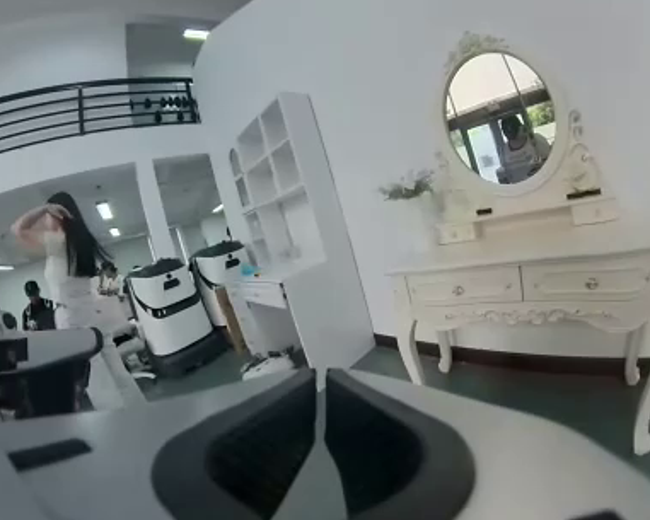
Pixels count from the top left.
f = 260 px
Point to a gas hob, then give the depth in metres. gas hob not visible
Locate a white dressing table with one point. [536, 294]
